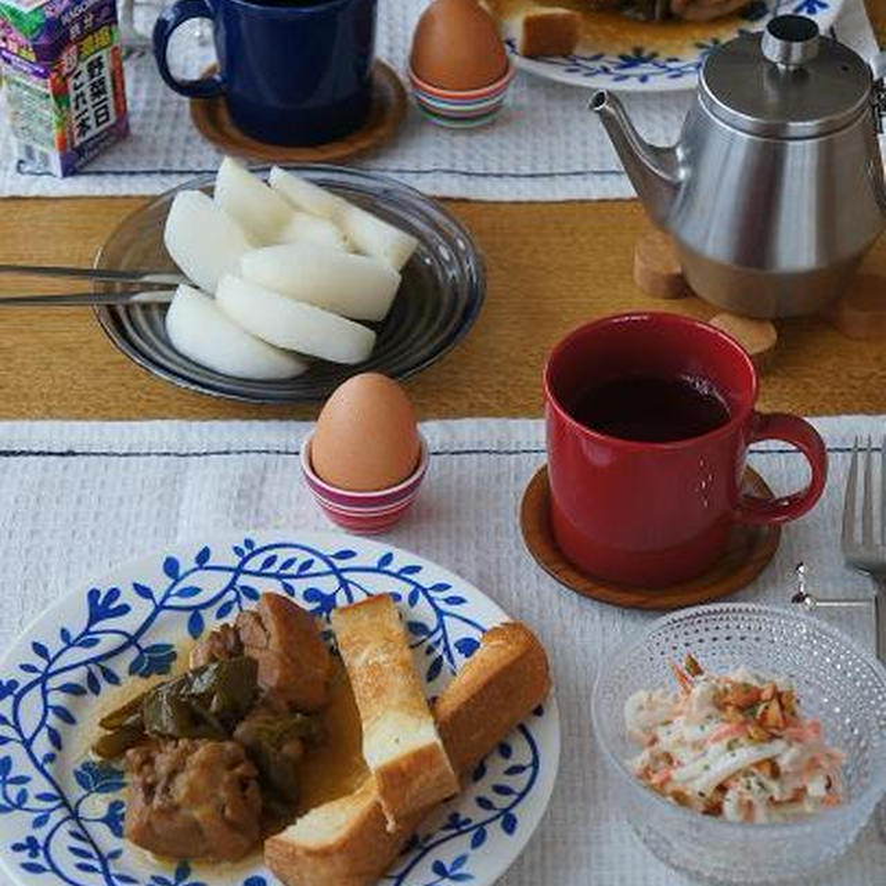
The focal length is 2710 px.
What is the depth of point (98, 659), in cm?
102.8
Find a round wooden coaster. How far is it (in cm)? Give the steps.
Location: (670, 597)
Opposite edges: (526, 544), (764, 566)
Apparent span = √((764 - 526)² + (566 - 544)²) = 239 px
Physical span ≈ 9.5 cm
Distance = focal length · physical span / apparent span = 2710 · 9.5 / 239 = 107.7 cm
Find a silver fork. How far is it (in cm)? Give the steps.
Location: (867, 541)
Opposite edges: (856, 439), (883, 838)
Apparent span = √((883 - 856)² + (838 - 439)²) = 400 px
Physical span ≈ 15.8 cm
Distance = focal length · physical span / apparent span = 2710 · 15.8 / 400 = 107.0 cm
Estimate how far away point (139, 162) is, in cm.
131.3
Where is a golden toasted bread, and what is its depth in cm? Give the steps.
Location: (392, 710)
Opposite edges: (362, 602), (420, 807)
Apparent span = √((420 - 362)² + (807 - 602)²) = 213 px
Physical span ≈ 7.7 cm
Distance = focal length · physical span / apparent span = 2710 · 7.7 / 213 = 98.0 cm
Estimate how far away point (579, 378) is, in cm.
107.0
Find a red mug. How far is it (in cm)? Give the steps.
Location: (661, 479)
Opposite edges: (647, 313), (672, 582)
Apparent span = √((672 - 647)² + (582 - 313)²) = 270 px
Physical span ≈ 10.5 cm
Distance = focal length · physical span / apparent span = 2710 · 10.5 / 270 = 105.4 cm
